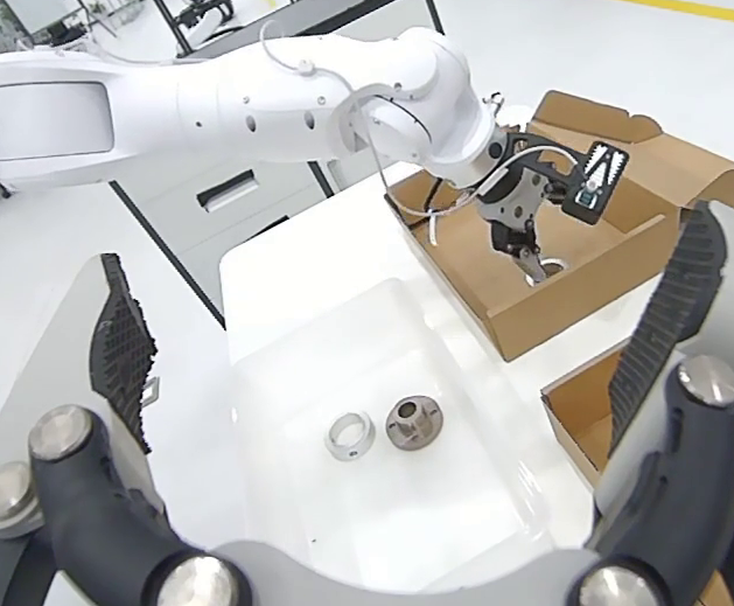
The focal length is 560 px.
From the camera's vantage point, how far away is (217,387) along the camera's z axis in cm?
183.7

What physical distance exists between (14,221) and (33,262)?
1043mm

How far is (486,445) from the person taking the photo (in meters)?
0.52

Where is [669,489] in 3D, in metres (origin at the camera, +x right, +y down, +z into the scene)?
(0.037, 0.023, 0.069)

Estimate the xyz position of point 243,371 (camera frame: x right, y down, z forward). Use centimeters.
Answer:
(-15.9, 8.4, 73.1)

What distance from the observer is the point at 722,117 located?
1.80m

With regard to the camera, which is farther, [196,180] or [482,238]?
[196,180]

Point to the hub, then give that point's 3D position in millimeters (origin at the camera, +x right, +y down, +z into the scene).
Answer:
(411,425), at (36, 113, 537)

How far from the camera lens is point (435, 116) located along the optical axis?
0.45 m

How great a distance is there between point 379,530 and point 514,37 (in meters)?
3.15

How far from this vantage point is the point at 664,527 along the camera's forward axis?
6.6 centimetres

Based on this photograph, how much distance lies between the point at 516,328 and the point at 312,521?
0.26 metres

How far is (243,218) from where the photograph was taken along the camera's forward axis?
1.22 metres

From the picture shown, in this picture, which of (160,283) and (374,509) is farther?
(160,283)

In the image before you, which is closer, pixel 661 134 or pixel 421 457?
pixel 421 457

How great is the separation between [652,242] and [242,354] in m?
0.53

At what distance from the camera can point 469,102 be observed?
474mm

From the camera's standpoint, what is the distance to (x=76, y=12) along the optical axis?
530.3 cm
